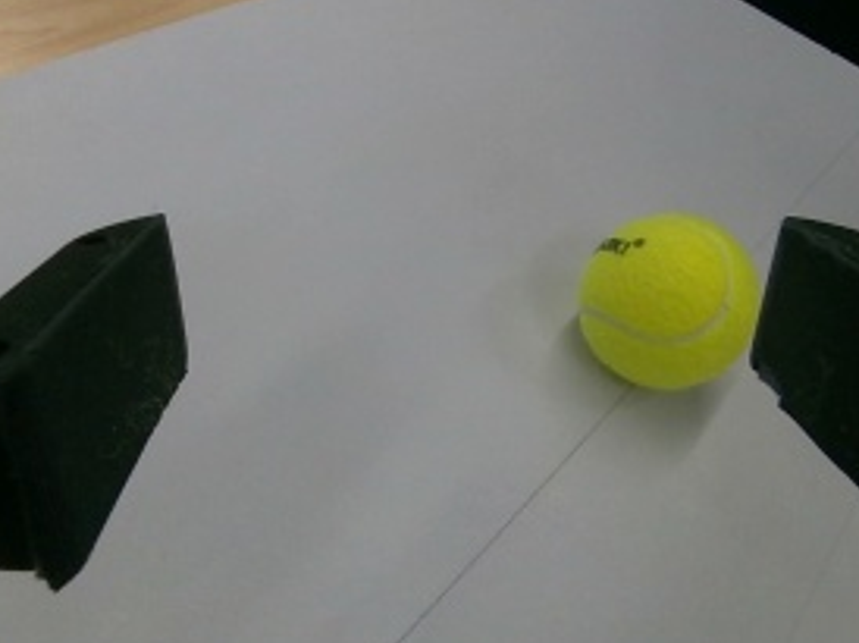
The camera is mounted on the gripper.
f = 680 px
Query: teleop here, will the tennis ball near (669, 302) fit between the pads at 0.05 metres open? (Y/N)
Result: N
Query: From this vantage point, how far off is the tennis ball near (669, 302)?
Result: Its depth is about 235 millimetres.
